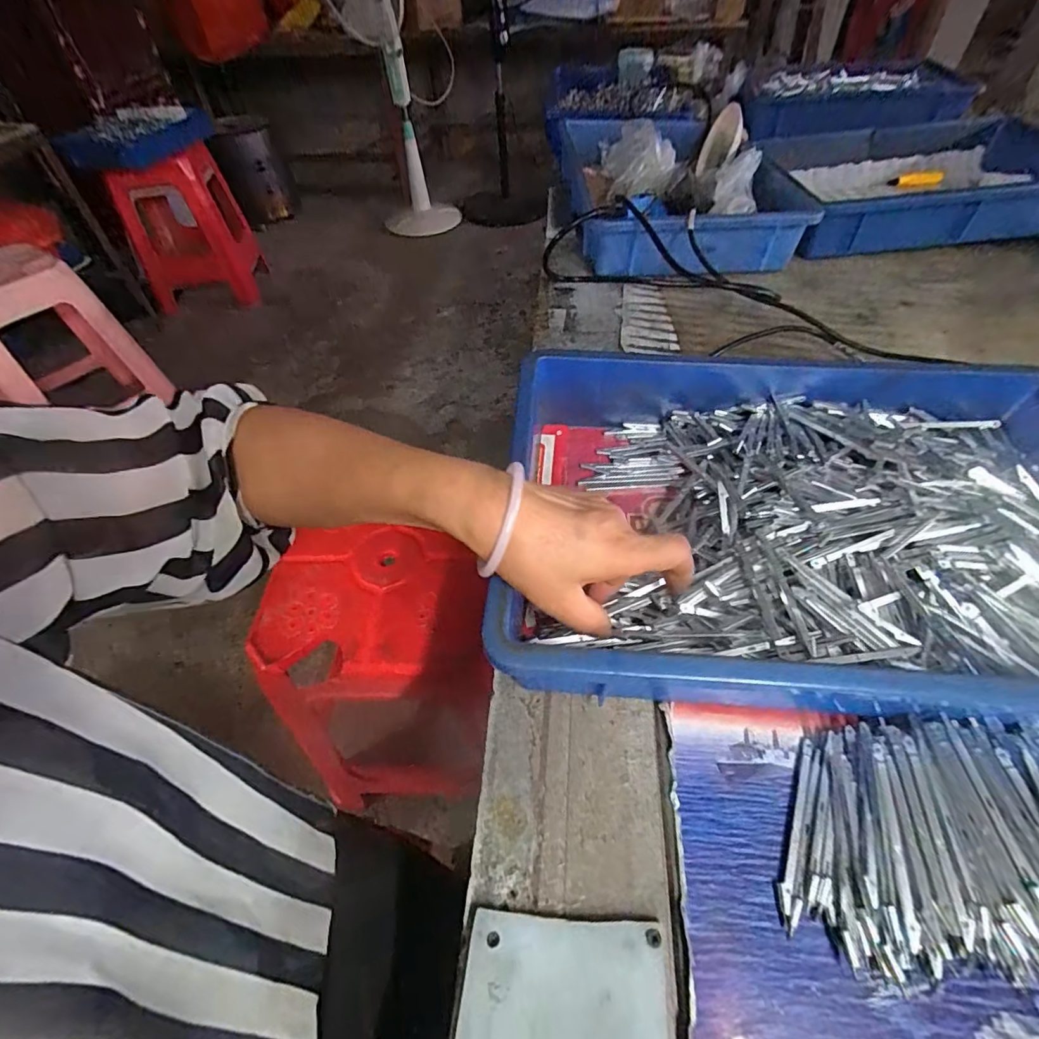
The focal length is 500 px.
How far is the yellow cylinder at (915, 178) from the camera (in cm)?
82.9
